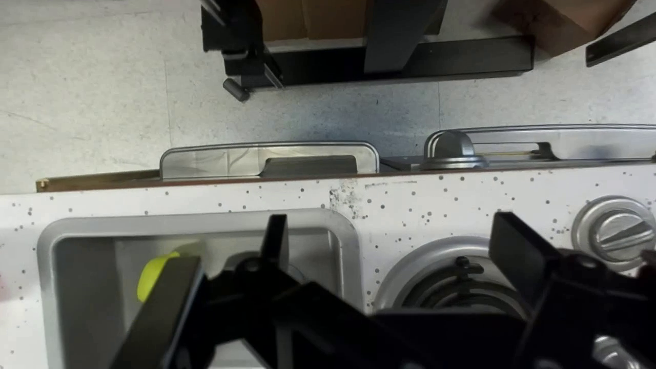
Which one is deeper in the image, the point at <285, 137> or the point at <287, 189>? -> the point at <285, 137>
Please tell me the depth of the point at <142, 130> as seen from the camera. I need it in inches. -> about 34.7 in
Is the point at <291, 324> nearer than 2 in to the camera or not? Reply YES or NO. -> NO
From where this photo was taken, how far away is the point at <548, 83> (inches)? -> about 32.1 in
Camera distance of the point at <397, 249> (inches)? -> about 11.1 in
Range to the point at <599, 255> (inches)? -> about 10.5 in
